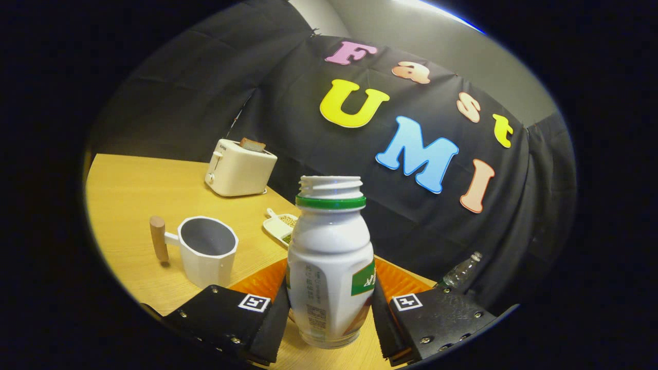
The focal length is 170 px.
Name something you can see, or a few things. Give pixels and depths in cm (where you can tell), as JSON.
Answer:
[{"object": "orange coaster", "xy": [259, 282], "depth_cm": 8.8}, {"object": "toaster", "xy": [239, 168], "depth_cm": 44.3}, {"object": "uncapped bottle", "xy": [330, 267], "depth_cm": 7.7}, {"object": "cup", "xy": [205, 251]}]

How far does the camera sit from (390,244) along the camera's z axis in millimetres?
689

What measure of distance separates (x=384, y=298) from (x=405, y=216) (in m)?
0.664

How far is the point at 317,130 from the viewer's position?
29.30 inches

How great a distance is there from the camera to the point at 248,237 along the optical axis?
0.356 metres

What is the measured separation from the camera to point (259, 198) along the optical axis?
0.577 meters

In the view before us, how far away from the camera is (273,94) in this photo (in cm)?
80.7

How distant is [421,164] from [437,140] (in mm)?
160

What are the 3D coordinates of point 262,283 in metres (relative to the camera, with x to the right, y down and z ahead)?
(-0.045, 0.068, 0.088)

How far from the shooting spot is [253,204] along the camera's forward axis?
51.5 cm

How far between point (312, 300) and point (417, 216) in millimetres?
694

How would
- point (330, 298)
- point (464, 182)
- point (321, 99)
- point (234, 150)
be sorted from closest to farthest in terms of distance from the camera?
point (330, 298) → point (234, 150) → point (464, 182) → point (321, 99)

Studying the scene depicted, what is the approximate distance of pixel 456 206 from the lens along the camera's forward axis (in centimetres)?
61.5

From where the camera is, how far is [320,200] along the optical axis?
8.2 cm

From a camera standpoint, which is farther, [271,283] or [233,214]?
[233,214]

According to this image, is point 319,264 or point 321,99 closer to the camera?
point 319,264

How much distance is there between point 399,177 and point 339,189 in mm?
653

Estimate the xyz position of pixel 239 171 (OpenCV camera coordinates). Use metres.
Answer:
(-0.279, -0.070, 0.449)
